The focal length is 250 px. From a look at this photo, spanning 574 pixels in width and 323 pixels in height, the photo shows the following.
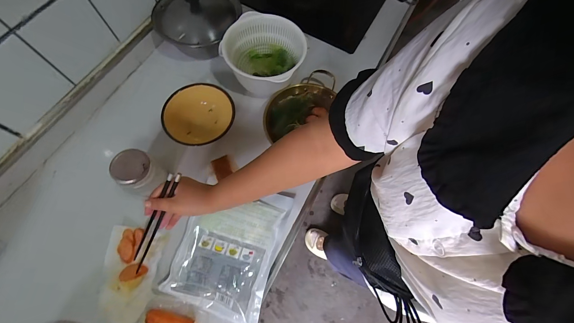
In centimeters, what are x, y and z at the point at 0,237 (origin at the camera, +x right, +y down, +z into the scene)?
(-61.9, 16.4, 54.3)

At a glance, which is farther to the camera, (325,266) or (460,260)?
(325,266)

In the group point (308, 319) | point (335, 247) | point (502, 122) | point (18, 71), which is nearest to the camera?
point (502, 122)

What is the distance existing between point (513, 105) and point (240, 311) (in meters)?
0.532

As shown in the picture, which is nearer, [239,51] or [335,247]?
[239,51]

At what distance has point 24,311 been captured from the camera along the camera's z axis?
528 millimetres

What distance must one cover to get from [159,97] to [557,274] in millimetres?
884

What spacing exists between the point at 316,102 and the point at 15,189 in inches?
28.89

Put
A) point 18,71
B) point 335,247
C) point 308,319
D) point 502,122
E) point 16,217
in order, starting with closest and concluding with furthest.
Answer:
point 502,122, point 18,71, point 16,217, point 335,247, point 308,319

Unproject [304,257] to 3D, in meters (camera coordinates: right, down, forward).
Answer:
(0.100, 0.550, 1.450)

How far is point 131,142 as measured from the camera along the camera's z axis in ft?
2.452

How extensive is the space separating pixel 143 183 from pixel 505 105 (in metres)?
0.562

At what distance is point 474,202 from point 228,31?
68.1 cm

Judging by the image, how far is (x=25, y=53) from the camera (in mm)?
480

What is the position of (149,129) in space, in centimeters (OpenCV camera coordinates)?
(-42.7, -9.8, 78.1)

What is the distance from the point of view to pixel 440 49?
20.7cm

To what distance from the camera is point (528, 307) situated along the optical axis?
18.5 centimetres

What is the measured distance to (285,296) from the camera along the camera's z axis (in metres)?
1.370

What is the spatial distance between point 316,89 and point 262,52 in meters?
0.209

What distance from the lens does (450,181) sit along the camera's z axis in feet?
0.748

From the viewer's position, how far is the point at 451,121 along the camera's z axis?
8.49 inches

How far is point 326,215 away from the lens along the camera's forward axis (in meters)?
1.523

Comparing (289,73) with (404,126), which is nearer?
(404,126)
